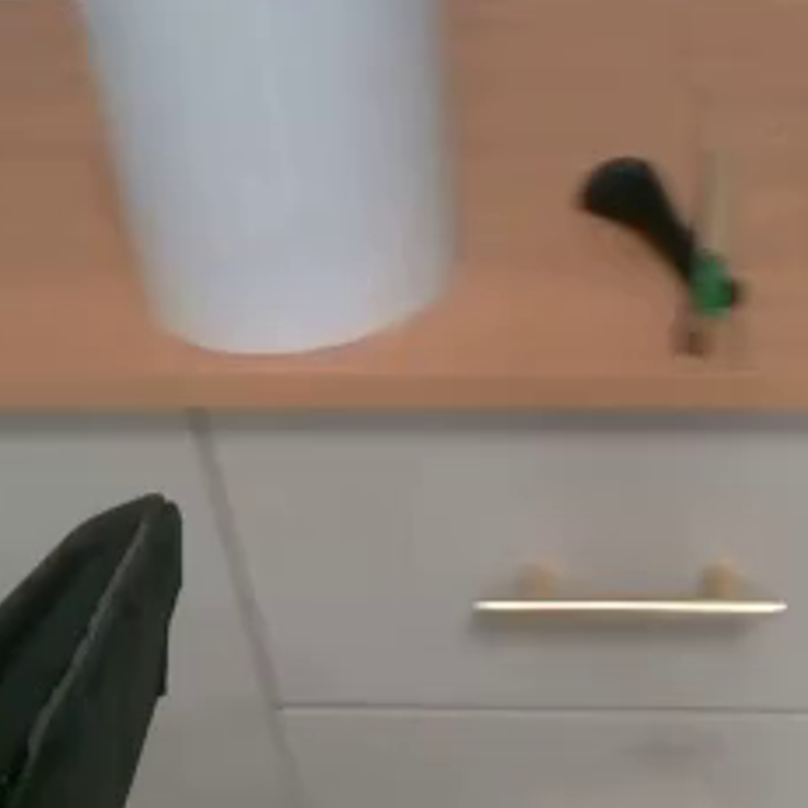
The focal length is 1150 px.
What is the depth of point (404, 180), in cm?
46.2
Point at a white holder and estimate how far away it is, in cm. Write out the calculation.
Location: (267, 138)
Opposite edges: (109, 146), (441, 119)
Apparent size = sqrt((441 - 109)^2 + (146 - 119)^2) = 333 px
Real size: about 13.0 cm
Depth = focal length * real size / apparent size = 1150 * 13.0 / 333 = 44.9 cm
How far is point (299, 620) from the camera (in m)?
0.582
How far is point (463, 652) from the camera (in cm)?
59.5
